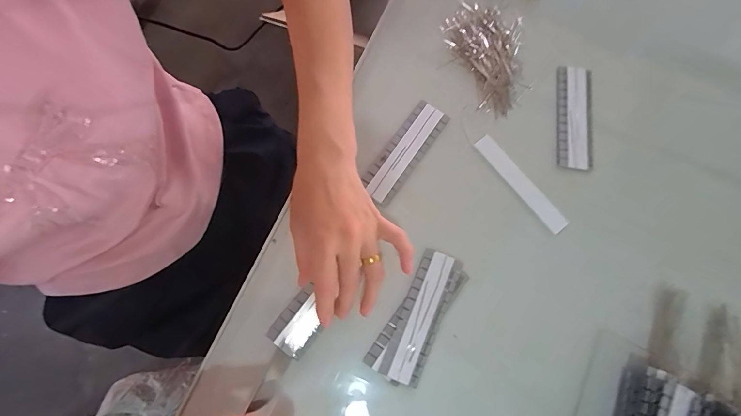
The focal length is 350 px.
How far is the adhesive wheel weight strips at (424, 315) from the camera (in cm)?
33.7
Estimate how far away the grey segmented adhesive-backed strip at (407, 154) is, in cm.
37.7
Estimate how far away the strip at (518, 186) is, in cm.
37.0
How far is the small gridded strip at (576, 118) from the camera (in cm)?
39.1
